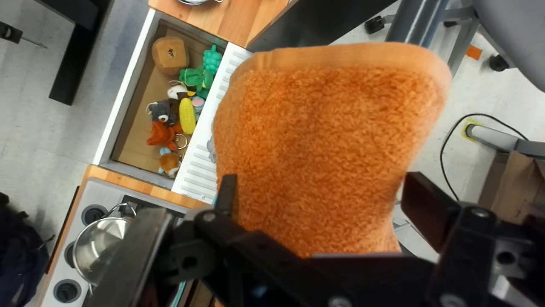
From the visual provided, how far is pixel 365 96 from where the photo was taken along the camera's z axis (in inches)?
5.99

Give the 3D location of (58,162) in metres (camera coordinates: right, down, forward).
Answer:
(-0.733, 0.030, 1.077)

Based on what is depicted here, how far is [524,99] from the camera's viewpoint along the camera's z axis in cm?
144.5

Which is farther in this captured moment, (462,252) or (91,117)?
(91,117)

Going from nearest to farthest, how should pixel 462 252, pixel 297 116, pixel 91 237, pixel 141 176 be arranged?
1. pixel 462 252
2. pixel 297 116
3. pixel 91 237
4. pixel 141 176

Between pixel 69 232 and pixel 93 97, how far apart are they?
0.64 meters

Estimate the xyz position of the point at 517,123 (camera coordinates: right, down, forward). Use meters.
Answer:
(1.144, -0.142, 1.454)

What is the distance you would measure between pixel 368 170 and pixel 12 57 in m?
1.28

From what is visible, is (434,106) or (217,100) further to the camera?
(217,100)

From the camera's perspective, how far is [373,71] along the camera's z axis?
0.497ft

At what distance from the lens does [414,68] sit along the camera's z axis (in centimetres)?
14.4

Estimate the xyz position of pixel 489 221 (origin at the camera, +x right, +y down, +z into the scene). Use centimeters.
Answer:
(7.1, 2.2, 10.2)

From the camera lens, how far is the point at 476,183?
1.46 m

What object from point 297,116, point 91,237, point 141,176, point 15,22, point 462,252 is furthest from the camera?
point 15,22

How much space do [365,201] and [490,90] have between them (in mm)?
1598

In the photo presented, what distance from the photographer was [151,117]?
0.66 metres

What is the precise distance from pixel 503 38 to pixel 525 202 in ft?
2.66

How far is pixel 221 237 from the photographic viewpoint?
0.314ft

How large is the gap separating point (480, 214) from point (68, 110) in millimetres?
1237

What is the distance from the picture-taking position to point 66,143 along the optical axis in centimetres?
107.5

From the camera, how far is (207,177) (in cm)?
62.6

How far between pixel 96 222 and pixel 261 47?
410mm

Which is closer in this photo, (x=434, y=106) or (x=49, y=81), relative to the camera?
(x=434, y=106)
